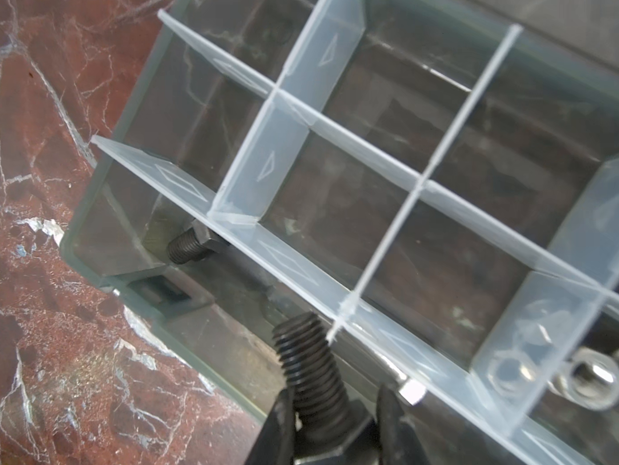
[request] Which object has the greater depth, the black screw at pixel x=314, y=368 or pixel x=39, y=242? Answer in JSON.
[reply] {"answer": "pixel x=39, y=242"}
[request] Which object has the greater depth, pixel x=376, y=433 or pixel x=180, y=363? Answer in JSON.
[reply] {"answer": "pixel x=180, y=363"}
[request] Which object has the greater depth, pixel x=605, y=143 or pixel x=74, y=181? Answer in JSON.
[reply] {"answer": "pixel x=74, y=181"}
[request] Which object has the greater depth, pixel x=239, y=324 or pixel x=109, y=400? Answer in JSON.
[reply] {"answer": "pixel x=109, y=400"}
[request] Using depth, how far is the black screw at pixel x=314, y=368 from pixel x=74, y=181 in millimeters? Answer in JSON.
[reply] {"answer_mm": 243}
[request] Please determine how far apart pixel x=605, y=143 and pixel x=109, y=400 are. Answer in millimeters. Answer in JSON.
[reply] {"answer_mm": 339}
